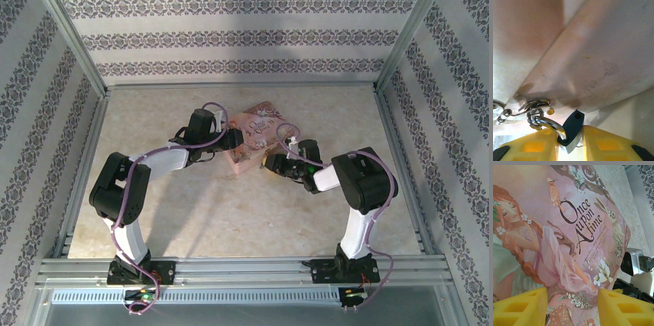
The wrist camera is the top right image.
**Question:** Compute the distance between the fingertips and the silvery shackle seen at x=550, y=123.
1: 8.0 cm 2: 2.8 cm 3: 4.7 cm
**Answer:** 2

**Question:** What's the left-right, up-down, front-back correction to get the jaws on the padlock seen at x=574, y=126?
**Answer:** 0.2 cm to the right / 0.8 cm up / 0.4 cm back

